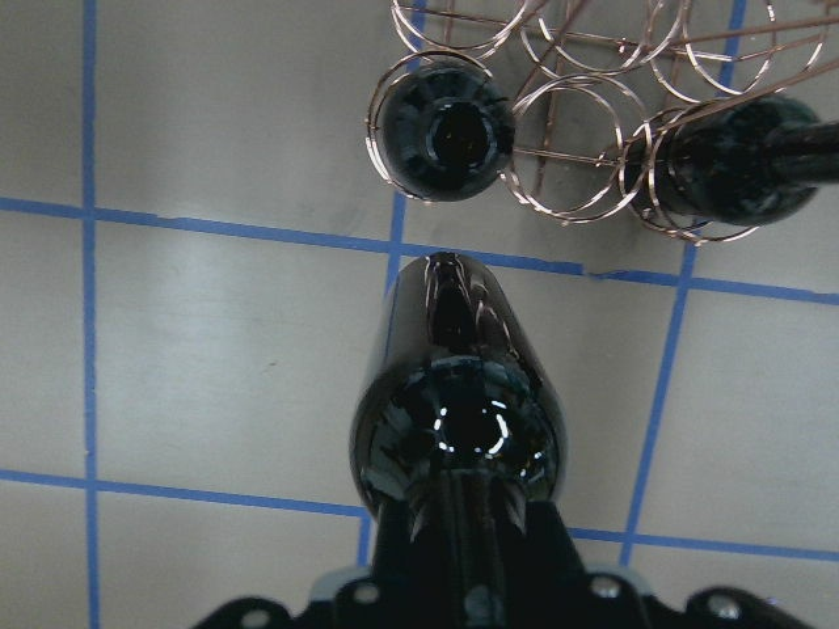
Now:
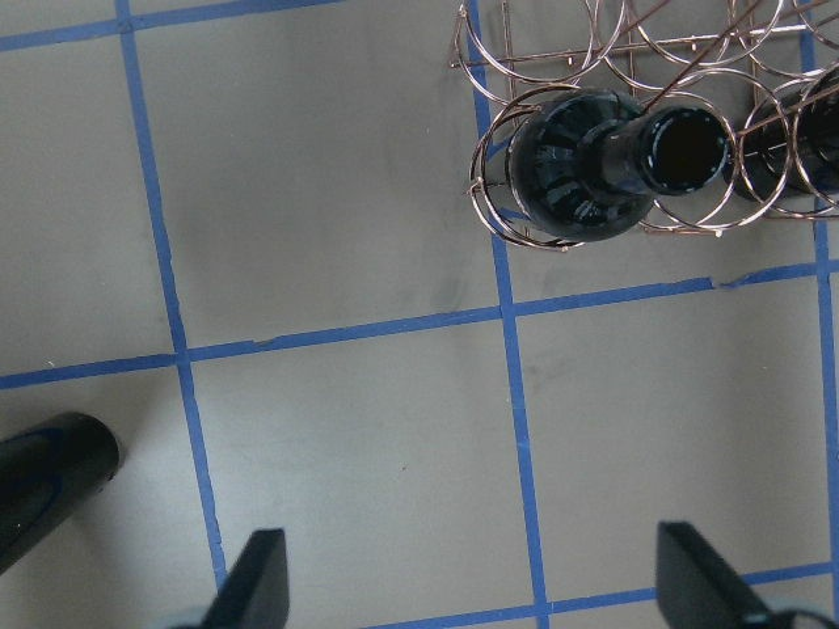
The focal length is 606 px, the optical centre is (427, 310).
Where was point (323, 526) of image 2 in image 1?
[188, 396]
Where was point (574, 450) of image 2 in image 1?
hidden
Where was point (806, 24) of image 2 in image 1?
[733, 54]
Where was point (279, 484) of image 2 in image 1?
[156, 350]
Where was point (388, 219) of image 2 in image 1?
[305, 135]
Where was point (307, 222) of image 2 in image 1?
[229, 117]
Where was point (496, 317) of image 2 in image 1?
[383, 251]
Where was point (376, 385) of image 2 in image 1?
[262, 284]
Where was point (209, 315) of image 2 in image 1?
[120, 181]
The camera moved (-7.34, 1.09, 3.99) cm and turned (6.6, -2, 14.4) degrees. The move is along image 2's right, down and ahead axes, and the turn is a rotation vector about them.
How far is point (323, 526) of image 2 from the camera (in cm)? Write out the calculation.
In image 1: (188, 396)
Lens distortion: small
Without the rotation = (188, 396) rotated by (-6.6, 2, -14.4) degrees = (243, 522)
Disparity in x = 243 - 323 = -80 px
Pixels from centre = 243 - 427 = -184 px
Depth = (focal length * move right - pixels from centre * move ahead) / disparity = (606 * (-7.34) - (-184) * 3.99) / (-80) = (-4448.04 - (-734.16)) / (-80) = -3713.88 / (-80) = 46.4 cm
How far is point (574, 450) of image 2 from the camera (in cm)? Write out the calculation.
In image 1: hidden, so can't triangulate
Depth: about 46.3 cm
